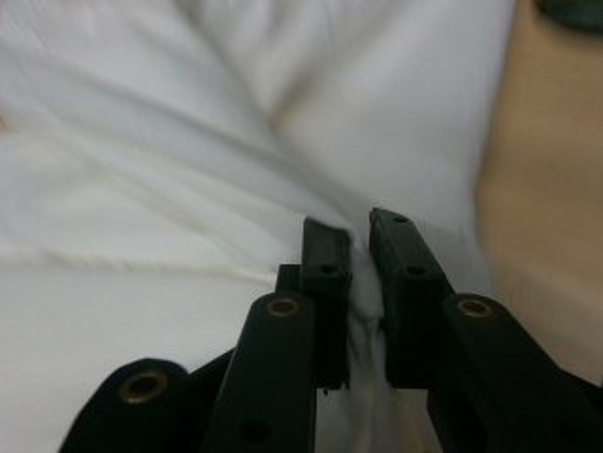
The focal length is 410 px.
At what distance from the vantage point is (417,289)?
7.3 centimetres

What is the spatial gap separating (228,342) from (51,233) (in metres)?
0.10

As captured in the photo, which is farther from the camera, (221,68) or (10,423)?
(221,68)

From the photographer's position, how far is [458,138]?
0.13 metres

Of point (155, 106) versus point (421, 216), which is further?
point (155, 106)

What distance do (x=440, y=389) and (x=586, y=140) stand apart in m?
0.11

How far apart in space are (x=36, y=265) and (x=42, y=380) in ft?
0.16

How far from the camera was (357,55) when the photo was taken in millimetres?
153

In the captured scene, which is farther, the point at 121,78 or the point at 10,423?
the point at 121,78

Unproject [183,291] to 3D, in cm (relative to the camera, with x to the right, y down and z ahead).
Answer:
(-3.6, 2.0, 12.7)

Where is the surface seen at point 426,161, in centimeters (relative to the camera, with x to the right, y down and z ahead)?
(3.9, -2.0, 12.5)

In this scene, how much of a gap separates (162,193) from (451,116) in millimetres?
101

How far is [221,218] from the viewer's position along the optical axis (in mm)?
128

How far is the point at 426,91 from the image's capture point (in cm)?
13.8

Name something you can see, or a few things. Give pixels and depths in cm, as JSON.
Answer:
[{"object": "cloth", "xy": [149, 189], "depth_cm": 15.0}]

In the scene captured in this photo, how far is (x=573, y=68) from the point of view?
0.14 meters

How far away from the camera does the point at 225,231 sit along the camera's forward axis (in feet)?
0.42

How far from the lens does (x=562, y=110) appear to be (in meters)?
0.14
